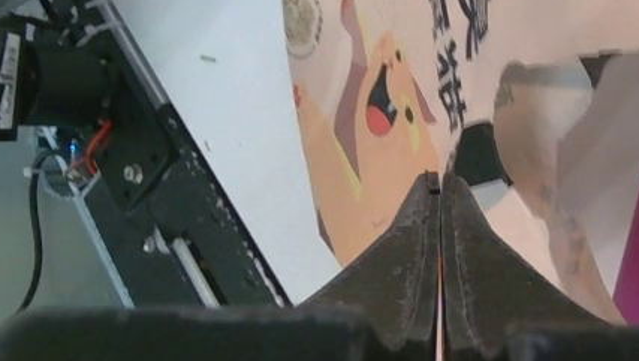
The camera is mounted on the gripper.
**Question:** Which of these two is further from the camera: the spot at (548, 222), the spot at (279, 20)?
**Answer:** The spot at (279, 20).

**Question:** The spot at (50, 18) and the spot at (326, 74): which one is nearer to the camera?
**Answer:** The spot at (326, 74).

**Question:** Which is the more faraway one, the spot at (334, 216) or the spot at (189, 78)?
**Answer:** The spot at (189, 78).

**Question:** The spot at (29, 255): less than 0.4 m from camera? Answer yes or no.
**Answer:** No.

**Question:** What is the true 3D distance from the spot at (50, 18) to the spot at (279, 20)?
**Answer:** About 0.244 m.

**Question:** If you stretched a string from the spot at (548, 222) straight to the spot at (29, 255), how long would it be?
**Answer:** About 0.547 m.

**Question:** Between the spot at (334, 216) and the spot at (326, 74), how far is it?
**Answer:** About 0.070 m.

